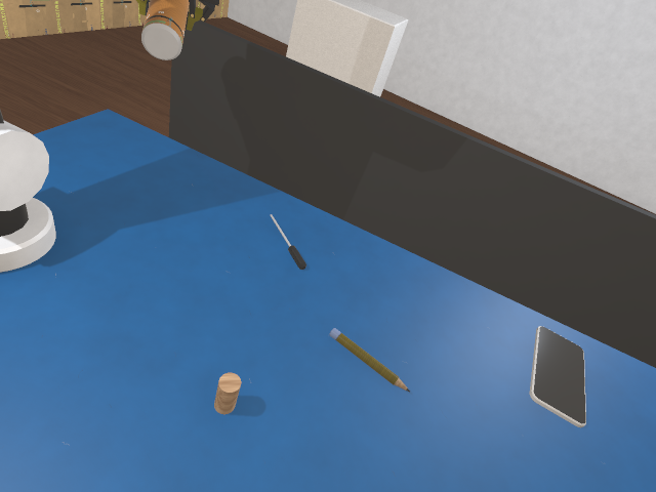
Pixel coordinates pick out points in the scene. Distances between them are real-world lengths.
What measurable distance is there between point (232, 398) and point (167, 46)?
47.9 cm

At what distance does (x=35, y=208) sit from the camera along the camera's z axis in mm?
522

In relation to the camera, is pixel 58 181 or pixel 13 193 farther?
pixel 58 181

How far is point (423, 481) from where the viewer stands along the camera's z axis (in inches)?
17.14

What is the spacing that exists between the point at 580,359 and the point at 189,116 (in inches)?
37.26

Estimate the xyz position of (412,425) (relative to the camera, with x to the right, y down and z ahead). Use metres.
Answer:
(0.098, 0.208, 0.480)

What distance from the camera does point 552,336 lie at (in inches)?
25.84

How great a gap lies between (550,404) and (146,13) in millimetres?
780

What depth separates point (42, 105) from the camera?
202.2cm

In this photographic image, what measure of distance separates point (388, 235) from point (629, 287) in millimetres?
497

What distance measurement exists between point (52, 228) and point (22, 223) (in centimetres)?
3.4

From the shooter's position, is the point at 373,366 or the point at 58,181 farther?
the point at 58,181

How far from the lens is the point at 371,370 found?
0.522 meters

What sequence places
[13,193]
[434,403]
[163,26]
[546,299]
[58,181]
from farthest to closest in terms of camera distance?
[546,299] > [58,181] > [163,26] > [434,403] > [13,193]

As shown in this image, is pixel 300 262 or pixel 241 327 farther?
pixel 300 262

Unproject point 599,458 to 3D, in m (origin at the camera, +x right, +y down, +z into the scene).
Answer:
(0.338, 0.265, 0.517)

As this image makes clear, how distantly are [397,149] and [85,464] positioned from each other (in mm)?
725

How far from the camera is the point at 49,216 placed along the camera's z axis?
1.705ft

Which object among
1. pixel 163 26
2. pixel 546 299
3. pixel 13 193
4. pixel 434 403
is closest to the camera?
pixel 13 193

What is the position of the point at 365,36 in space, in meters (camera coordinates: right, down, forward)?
(0.133, -0.746, 1.476)

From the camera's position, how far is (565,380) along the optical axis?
591 mm

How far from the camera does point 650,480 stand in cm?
51.5

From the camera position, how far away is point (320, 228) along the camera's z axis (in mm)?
715
